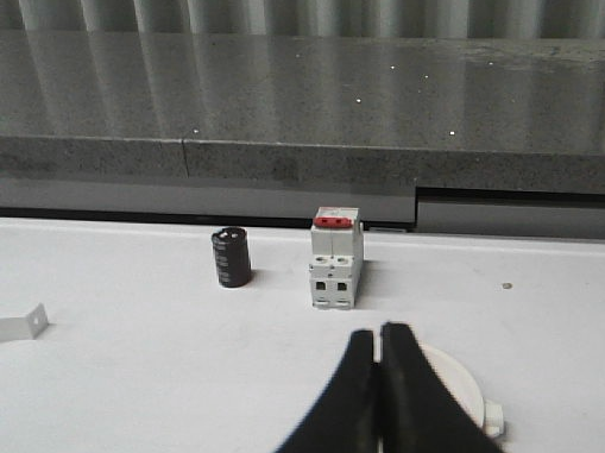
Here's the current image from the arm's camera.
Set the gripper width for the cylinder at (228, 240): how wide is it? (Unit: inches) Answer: 1.1 in
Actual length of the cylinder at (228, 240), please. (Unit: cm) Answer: 5.5 cm
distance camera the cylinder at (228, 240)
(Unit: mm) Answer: 507 mm
